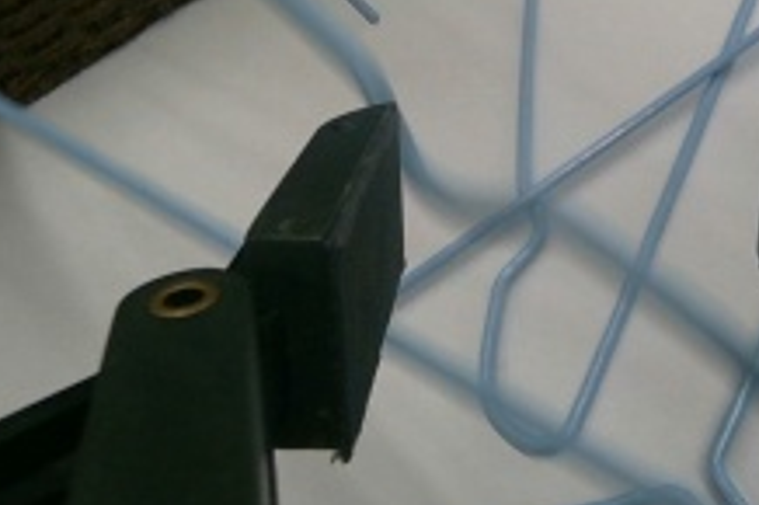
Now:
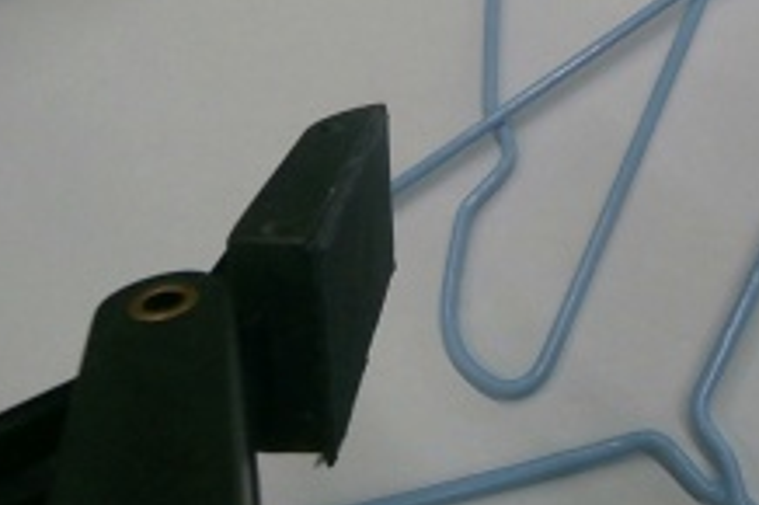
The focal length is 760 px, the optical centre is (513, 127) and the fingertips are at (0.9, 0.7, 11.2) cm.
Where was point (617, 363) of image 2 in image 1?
[640, 422]
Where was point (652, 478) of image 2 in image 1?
out of view
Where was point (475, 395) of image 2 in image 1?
[510, 452]
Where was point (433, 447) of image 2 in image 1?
[475, 500]
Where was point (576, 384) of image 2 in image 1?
[603, 444]
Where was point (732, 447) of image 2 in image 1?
[746, 499]
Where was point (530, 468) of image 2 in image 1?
out of view
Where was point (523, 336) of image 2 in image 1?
[555, 395]
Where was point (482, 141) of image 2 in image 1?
[516, 218]
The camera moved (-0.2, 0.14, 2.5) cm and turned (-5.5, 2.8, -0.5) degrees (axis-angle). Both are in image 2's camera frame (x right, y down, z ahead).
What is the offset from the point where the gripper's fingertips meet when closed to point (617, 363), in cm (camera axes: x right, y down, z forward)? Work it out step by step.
Same point in image 1: (640, 422)
Lens distortion: small
Corrected for the turn = (640, 422) rotated by (5.5, -2.8, 0.5) degrees = (597, 340)
Shift in y = 340 - 363 = -23 px
Pixels from centre = 340 - 127 = 213 px
Depth = (focal length · move down - pixels from centre · move ahead) / shift = (760 · 0.14 - 213 · 2.5) / (-23) = (106.4 - 532.5) / (-23) = -426.1 / (-23) = 18.5 cm
Right of the camera = (x - centre x) · depth / focal length = (617 - 513) · 18.5 / 760 = 2.5 cm
Down from the camera = (y - centre y) · depth / focal length = (363 - 127) · 18.5 / 760 = 5.7 cm
Offset = (right, down, depth) - fingertips = (2.5, 5.7, 18.5) - (0.9, 0.7, 11.2) = (1.6, 5.0, 7.3) cm
Between the fingers? no
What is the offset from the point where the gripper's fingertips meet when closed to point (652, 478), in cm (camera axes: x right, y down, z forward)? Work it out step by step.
Same point in image 1: out of view, so can't triangulate
Estimated depth ≈ 17.2 cm
Right of the camera = (x - centre x) · depth / focal length = (652 - 513) · 17.2 / 760 = 3.1 cm
Down from the camera = (y - centre y) · depth / focal length = (478 - 127) · 17.2 / 760 = 7.9 cm
Offset = (right, down, depth) - fingertips = (3.1, 7.9, 17.2) - (0.9, 0.7, 11.2) = (2.2, 7.2, 6.0) cm
Between the fingers? no
